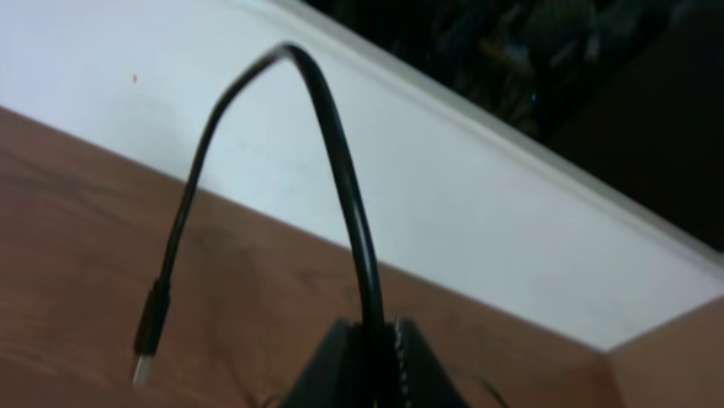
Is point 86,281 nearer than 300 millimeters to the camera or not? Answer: no
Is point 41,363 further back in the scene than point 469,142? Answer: no
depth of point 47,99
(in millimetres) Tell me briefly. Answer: Approximately 635 millimeters.
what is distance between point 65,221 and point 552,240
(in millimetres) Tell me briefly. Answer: Roughly 818 millimeters in a straight line.
